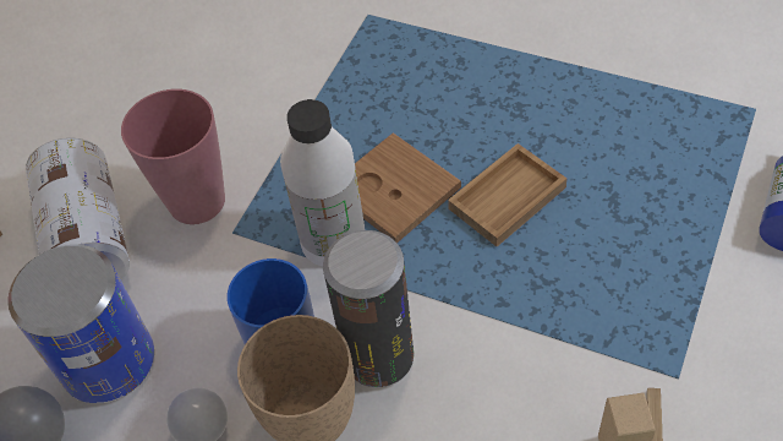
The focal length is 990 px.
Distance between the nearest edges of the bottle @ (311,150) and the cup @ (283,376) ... 93 millimeters
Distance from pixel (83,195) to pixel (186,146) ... 98 millimeters
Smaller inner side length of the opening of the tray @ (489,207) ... 46 millimeters
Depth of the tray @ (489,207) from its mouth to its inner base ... 8 millimeters
